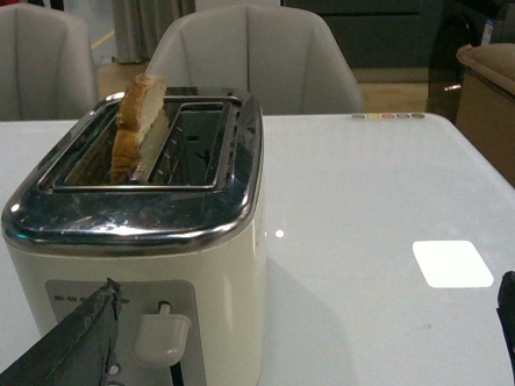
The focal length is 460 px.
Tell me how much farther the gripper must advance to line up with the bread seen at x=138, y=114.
around 224 millimeters
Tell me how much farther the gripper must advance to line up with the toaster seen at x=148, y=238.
around 118 millimeters
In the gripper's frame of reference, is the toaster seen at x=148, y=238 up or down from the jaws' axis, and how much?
down: 75 millimeters
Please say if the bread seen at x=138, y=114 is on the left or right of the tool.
left
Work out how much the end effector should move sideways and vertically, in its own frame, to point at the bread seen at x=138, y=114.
left: 87 millimeters and down: 48 millimeters
